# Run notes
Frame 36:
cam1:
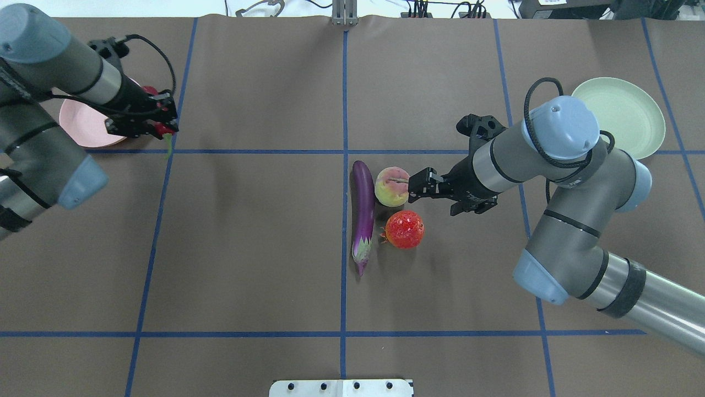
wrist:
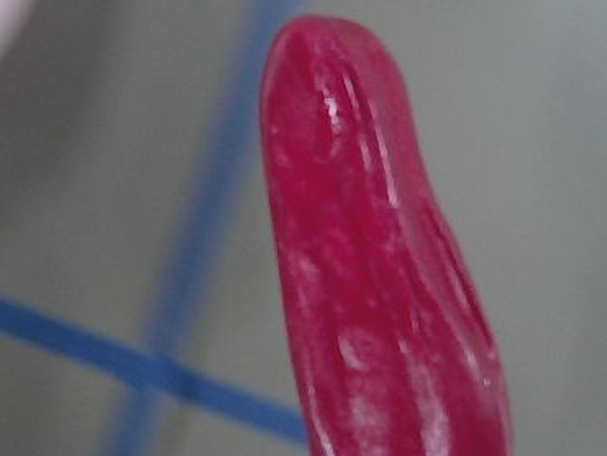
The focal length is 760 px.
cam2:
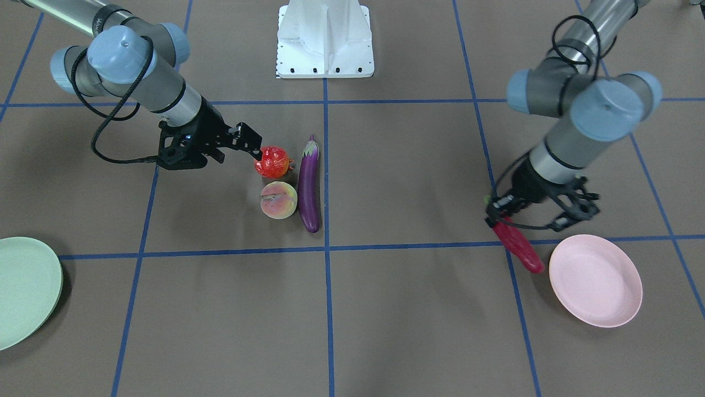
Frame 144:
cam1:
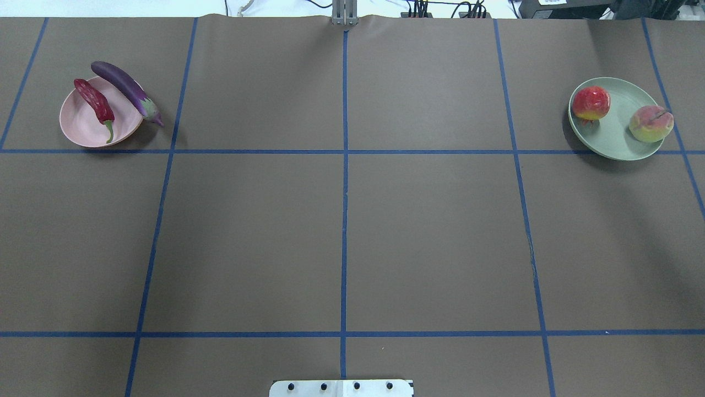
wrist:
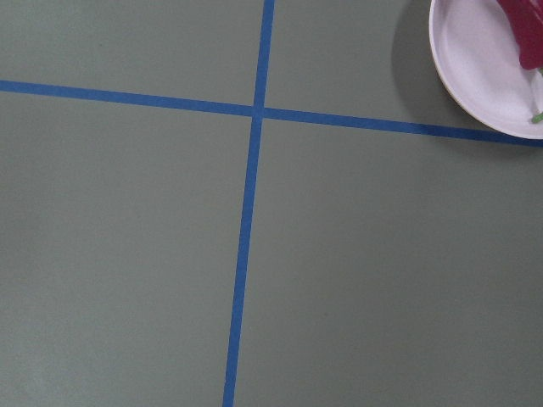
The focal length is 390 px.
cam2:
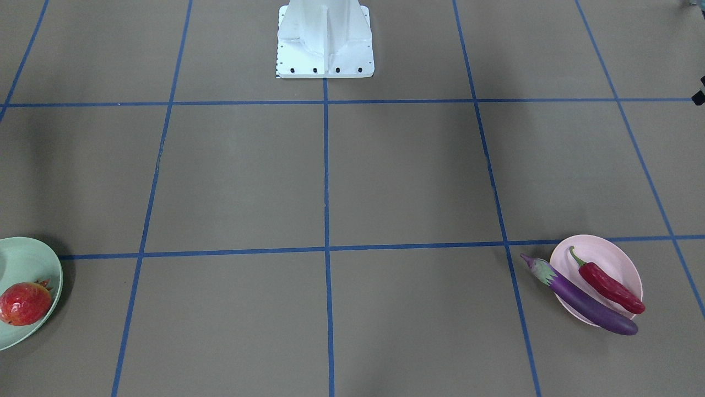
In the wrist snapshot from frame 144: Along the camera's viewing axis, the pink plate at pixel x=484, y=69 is 0.387 m out.
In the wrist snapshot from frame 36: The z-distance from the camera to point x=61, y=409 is 0.236 m.
